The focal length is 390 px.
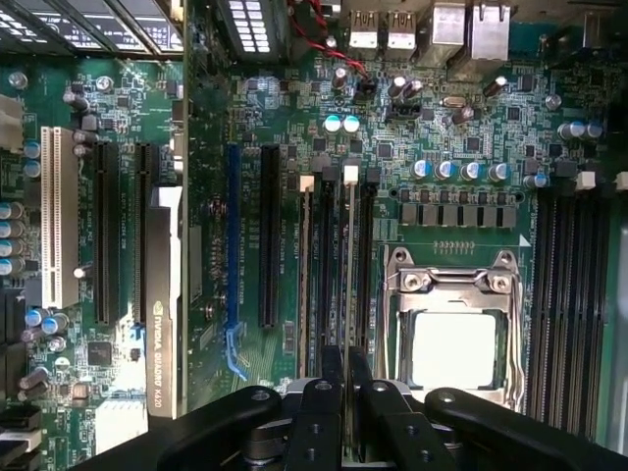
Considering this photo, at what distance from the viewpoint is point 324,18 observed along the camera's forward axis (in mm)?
175

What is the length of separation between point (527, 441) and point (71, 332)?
20.6 cm

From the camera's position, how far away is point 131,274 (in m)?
0.196

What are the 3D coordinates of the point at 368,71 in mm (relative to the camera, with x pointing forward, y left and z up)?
(194, -28, 85)

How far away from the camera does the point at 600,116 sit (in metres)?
0.201

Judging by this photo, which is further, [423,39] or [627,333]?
[627,333]

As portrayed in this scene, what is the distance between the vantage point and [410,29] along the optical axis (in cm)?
17.9

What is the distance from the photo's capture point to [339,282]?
0.649ft

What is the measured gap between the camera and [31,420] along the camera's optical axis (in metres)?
0.193

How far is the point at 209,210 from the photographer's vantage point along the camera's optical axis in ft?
0.496

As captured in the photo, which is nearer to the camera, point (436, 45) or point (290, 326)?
point (436, 45)

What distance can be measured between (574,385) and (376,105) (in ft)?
0.602

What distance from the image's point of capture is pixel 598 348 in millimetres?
204

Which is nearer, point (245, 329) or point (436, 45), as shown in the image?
point (436, 45)

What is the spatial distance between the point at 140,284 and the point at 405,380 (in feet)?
0.465

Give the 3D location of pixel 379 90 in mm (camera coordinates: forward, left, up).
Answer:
(196, -34, 76)

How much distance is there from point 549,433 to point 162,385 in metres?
0.113
